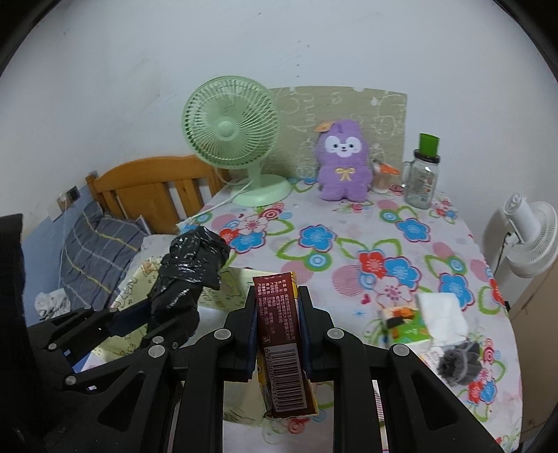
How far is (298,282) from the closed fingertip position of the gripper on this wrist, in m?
0.209

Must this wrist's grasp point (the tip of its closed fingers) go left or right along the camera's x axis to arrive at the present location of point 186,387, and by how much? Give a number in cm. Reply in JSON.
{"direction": "left", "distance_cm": 2.8}

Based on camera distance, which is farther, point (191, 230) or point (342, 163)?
point (342, 163)

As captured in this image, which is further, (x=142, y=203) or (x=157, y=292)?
(x=142, y=203)

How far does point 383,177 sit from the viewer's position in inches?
19.67

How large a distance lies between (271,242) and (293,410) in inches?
13.92

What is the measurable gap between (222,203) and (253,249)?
0.216 meters

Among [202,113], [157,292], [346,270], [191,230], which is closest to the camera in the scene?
[157,292]

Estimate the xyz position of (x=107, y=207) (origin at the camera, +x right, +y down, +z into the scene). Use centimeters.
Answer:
(-99.8, -18.3, 96.8)

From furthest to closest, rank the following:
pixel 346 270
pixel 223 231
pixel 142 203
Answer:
pixel 142 203 > pixel 223 231 > pixel 346 270

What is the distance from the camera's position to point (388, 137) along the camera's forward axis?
19.66 inches

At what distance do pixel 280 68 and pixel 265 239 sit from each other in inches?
18.45

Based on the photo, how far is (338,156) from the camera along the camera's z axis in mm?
476

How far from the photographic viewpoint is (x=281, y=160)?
634 millimetres

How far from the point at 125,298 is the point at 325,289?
0.285m

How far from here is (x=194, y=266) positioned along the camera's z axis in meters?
0.154

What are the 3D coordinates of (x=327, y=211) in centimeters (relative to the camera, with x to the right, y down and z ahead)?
(11.5, -6.4, 48.5)

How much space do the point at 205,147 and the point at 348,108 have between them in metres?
0.388

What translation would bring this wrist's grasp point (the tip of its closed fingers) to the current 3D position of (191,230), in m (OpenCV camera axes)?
(-0.078, -0.044, 0.052)

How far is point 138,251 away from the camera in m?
0.761

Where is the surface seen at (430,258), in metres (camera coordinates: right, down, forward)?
(0.289, 0.037, 0.328)

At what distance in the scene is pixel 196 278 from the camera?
5.81 inches

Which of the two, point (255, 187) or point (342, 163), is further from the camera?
point (255, 187)

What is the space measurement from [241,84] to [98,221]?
103.4 cm

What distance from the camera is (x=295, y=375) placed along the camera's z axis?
81mm

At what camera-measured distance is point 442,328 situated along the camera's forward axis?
7.87 inches

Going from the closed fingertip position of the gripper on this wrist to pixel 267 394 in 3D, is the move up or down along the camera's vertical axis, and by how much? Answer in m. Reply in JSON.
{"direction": "down", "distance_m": 0.034}
